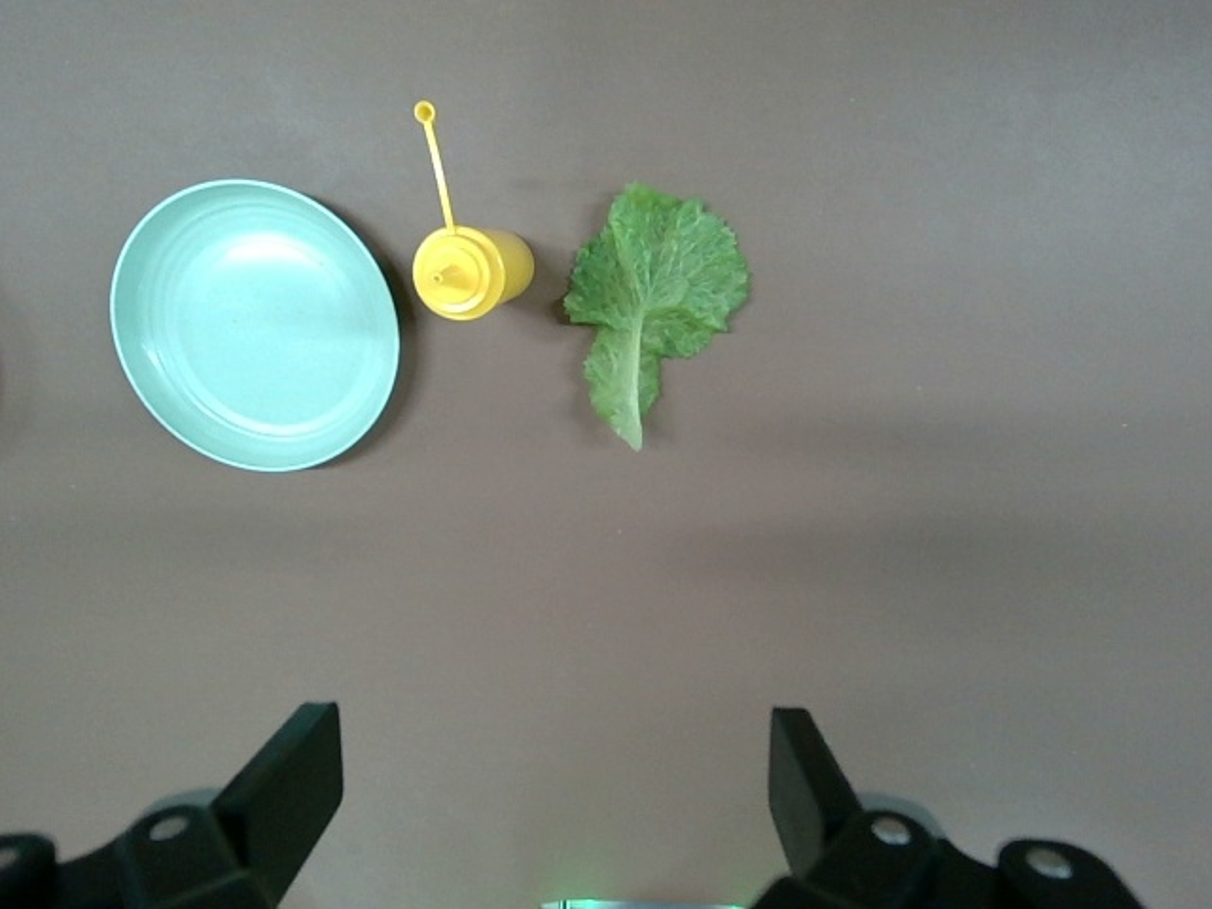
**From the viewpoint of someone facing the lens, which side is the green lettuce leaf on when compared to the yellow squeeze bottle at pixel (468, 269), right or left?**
Left.

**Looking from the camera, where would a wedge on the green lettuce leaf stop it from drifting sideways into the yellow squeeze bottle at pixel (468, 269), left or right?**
Left.

